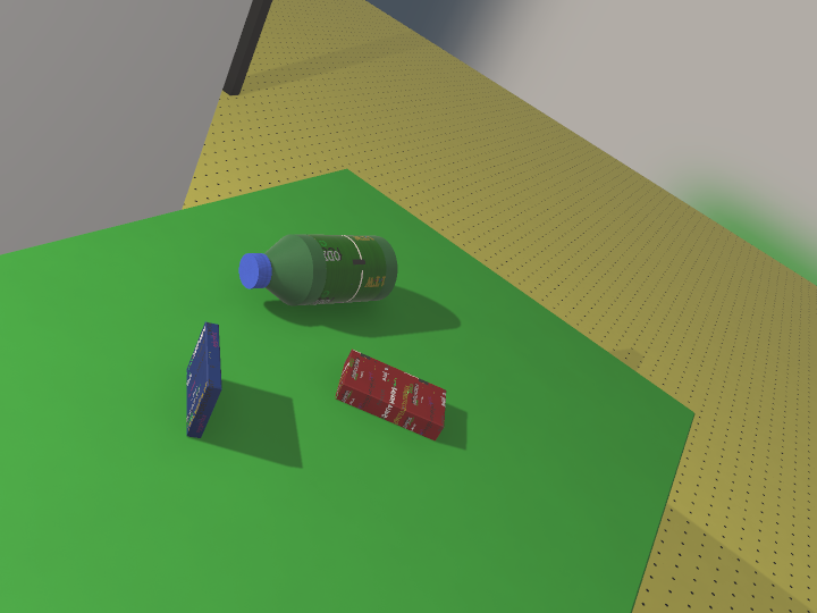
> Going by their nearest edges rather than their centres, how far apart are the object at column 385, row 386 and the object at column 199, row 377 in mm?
109 millimetres
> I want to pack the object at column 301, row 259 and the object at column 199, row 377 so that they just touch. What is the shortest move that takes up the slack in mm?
97 millimetres
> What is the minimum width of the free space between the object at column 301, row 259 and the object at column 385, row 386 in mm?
60 millimetres
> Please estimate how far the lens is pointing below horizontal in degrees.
29 degrees
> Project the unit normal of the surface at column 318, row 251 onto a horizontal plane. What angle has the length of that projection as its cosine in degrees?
69 degrees
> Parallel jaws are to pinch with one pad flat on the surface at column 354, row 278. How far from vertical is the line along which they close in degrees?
68 degrees
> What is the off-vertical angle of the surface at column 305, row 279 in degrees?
17 degrees
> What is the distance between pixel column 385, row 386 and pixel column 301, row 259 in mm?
131 millimetres
